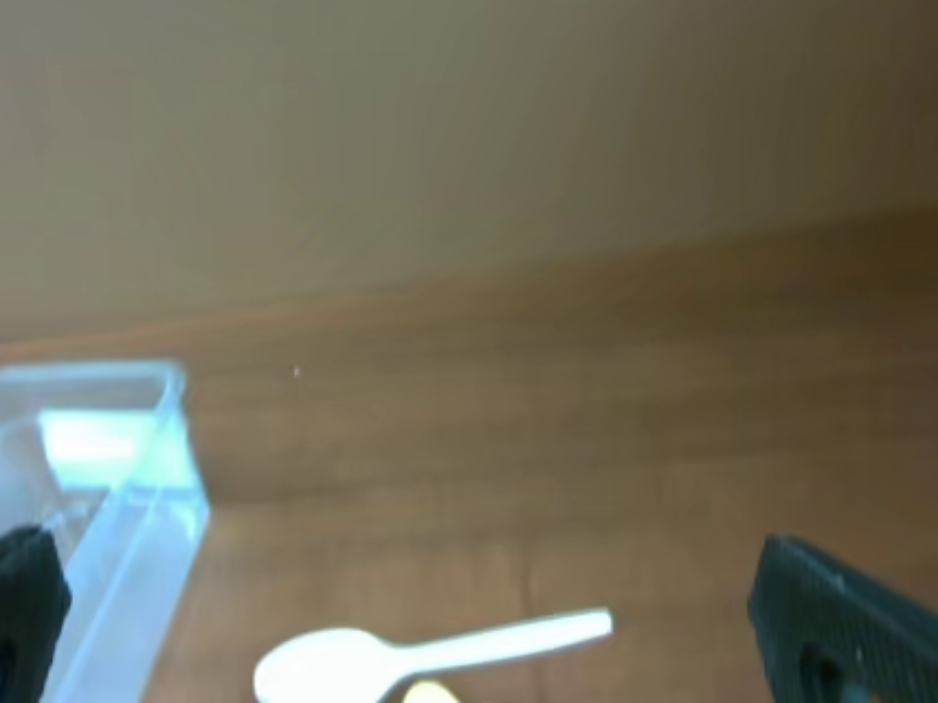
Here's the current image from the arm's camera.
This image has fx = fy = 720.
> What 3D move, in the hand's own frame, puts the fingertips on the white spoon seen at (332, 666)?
left 0.035 meters, then down 0.214 meters, then forward 0.155 meters
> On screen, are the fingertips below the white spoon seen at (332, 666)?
no
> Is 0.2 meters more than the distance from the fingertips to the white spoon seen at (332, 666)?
no
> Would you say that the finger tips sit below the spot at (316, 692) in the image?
no
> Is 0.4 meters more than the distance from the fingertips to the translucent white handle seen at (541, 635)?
yes
